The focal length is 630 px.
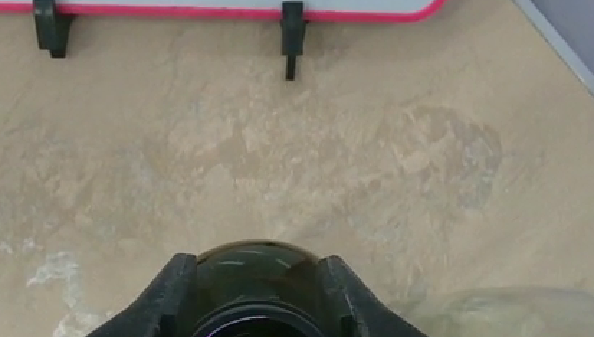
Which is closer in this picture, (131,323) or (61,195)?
(131,323)

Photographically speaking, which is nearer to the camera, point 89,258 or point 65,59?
point 89,258

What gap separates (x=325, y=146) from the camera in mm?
403

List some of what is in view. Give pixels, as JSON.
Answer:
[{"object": "clear glass bottle", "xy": [524, 323]}]

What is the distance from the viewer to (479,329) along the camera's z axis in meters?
0.380

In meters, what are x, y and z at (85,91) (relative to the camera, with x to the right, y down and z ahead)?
(-0.138, -0.050, 0.403)

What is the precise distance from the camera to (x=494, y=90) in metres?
0.418

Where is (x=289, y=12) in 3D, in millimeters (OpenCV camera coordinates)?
(-5, -92, 376)

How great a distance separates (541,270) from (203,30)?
0.867 feet

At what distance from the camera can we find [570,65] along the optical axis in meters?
0.430

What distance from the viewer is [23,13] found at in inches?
16.30

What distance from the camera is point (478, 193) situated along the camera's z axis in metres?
0.400

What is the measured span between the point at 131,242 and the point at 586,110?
0.999ft

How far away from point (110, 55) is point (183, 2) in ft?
0.214

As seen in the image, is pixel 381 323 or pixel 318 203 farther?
pixel 318 203

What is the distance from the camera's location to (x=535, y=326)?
0.382m

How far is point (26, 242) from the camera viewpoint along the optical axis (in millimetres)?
378

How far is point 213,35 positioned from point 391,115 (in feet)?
0.422
